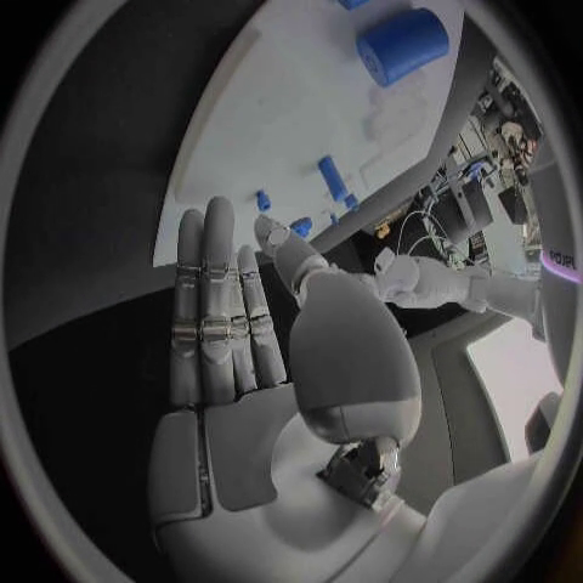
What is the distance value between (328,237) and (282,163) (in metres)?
0.472

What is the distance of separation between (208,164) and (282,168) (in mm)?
70

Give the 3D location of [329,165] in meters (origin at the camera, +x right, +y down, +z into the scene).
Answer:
(0.043, -0.101, 0.143)

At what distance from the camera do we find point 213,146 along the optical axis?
82 mm

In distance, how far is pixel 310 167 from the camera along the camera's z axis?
0.505 ft

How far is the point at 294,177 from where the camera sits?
0.160m

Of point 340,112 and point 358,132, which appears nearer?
point 340,112

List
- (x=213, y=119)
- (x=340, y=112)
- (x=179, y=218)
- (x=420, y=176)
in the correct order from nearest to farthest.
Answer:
1. (x=213, y=119)
2. (x=340, y=112)
3. (x=179, y=218)
4. (x=420, y=176)

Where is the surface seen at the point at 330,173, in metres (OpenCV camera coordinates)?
(0.044, -0.094, 0.143)

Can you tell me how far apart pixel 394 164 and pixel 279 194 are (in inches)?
8.97

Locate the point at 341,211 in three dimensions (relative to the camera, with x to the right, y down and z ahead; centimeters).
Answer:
(12.8, -14.7, 34.9)

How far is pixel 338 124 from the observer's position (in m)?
0.111

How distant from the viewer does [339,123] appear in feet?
0.361

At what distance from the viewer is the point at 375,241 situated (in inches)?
108.87

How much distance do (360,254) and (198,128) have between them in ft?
10.657

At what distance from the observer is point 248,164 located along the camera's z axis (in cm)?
11.3

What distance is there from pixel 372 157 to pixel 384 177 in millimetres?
118

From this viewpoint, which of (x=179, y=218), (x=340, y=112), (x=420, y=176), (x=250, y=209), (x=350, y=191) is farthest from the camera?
(x=420, y=176)

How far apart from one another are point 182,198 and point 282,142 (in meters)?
0.086

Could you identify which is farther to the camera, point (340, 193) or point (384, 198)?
point (384, 198)

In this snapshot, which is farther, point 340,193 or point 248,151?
point 340,193

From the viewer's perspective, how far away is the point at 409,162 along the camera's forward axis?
237 mm

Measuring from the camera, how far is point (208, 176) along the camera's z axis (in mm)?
102
